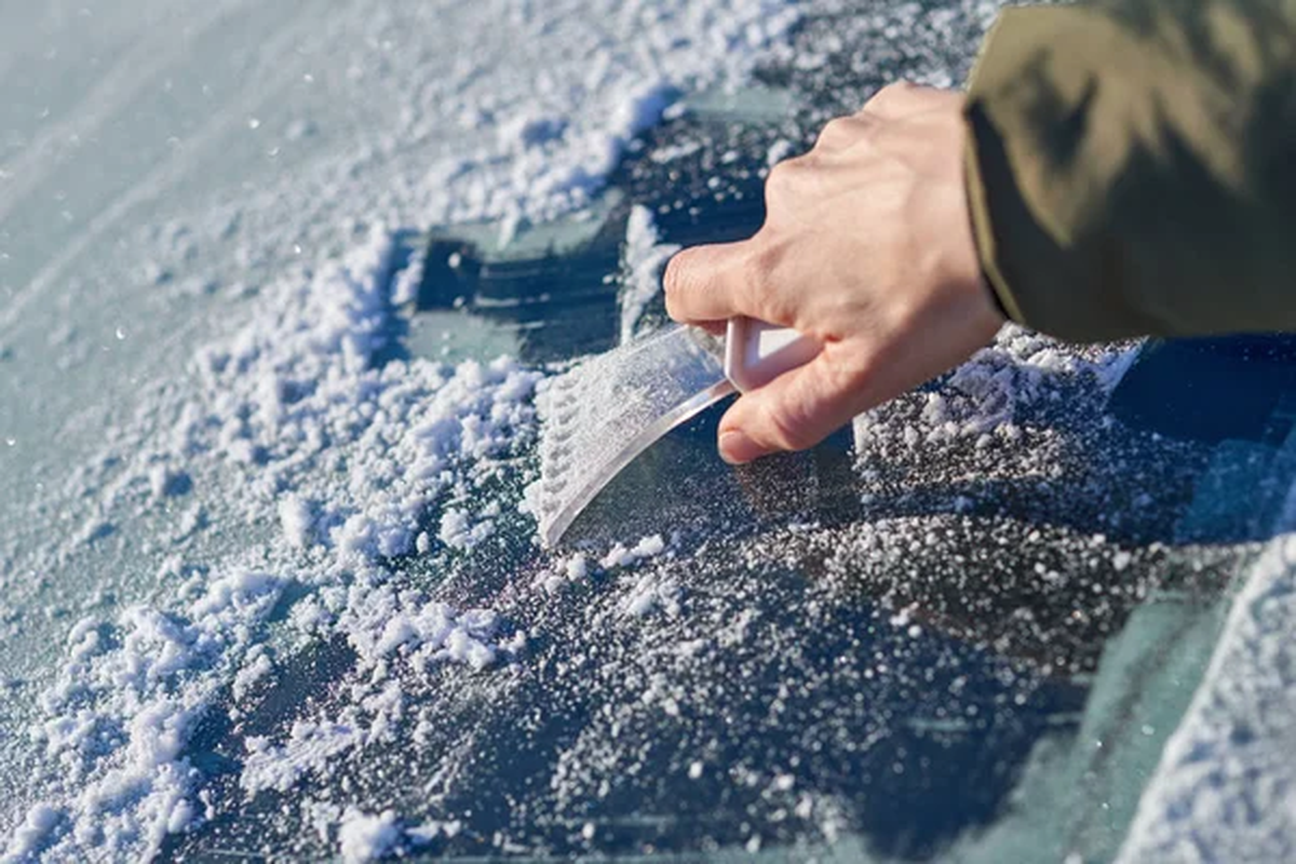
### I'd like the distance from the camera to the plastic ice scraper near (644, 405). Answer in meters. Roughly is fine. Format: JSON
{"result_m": 0.52}

